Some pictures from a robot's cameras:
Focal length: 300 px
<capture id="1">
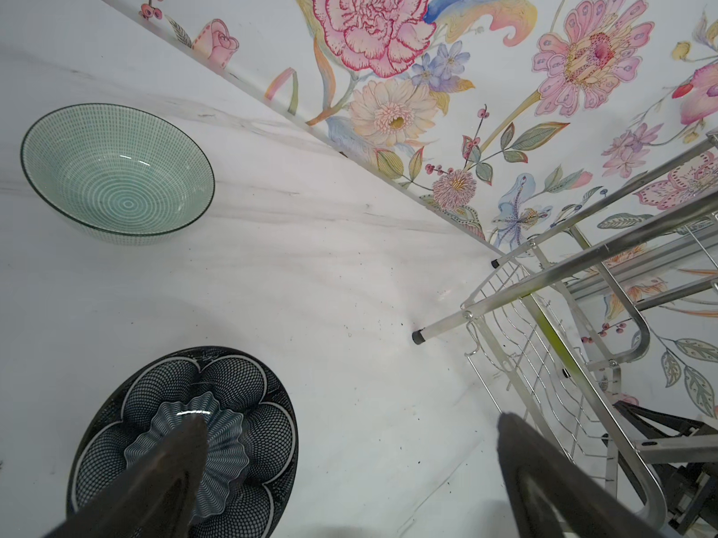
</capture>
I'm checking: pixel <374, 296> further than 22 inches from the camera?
No.

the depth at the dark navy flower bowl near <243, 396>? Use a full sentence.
From the viewpoint of this photo, the dark navy flower bowl near <243, 396> is 8.6 inches away.

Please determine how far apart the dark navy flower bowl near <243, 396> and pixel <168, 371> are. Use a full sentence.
The dark navy flower bowl near <243, 396> and pixel <168, 371> are 2.2 inches apart.

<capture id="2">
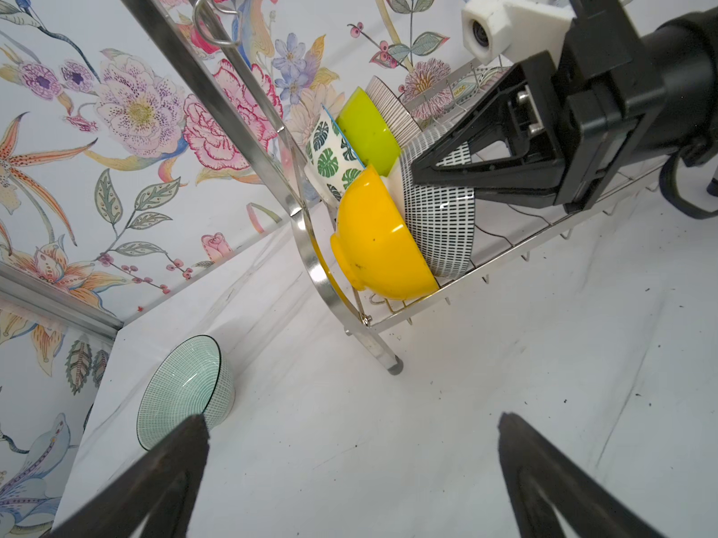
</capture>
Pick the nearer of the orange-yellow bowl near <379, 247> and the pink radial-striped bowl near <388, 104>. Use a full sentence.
Looking at the orange-yellow bowl near <379, 247> and the pink radial-striped bowl near <388, 104>, the camera sits closer to the orange-yellow bowl.

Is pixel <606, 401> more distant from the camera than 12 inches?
No.

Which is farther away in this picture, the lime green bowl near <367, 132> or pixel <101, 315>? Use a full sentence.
Of the lime green bowl near <367, 132> and pixel <101, 315>, the camera is farther from pixel <101, 315>.

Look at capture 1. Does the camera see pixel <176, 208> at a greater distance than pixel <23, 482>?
Yes.

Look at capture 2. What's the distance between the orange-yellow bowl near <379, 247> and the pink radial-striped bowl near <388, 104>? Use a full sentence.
The real-world distance between the orange-yellow bowl near <379, 247> and the pink radial-striped bowl near <388, 104> is approximately 5.8 inches.

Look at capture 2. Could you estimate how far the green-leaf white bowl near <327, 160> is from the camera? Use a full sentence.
The green-leaf white bowl near <327, 160> sits 11.4 inches from the camera.

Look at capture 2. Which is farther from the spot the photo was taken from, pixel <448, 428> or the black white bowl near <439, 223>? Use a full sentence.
Between pixel <448, 428> and the black white bowl near <439, 223>, the more distant from the lens is pixel <448, 428>.

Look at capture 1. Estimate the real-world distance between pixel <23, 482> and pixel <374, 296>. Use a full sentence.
The vector from pixel <23, 482> to pixel <374, 296> has a length of 12.2 inches.

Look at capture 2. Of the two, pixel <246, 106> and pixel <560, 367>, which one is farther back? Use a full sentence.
Seen from the camera, of pixel <246, 106> and pixel <560, 367> the further one is pixel <246, 106>.

